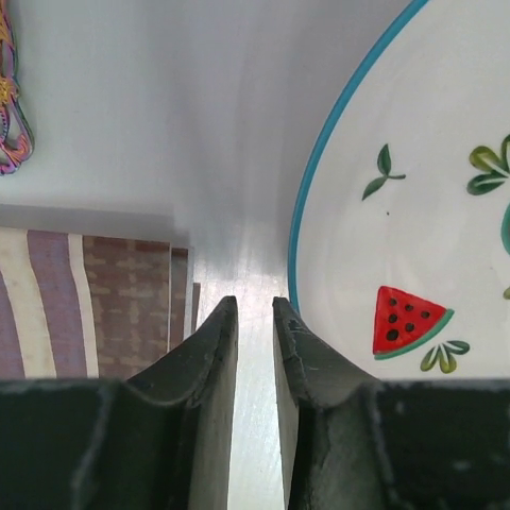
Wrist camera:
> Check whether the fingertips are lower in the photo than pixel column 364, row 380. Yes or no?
No.
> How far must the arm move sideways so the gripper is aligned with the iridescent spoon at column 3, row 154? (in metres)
Left: 0.078 metres.
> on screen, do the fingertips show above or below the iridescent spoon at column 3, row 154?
Below.
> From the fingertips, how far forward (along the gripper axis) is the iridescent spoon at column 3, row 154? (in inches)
Around 1.0 inches.
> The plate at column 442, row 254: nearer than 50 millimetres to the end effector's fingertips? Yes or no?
No.
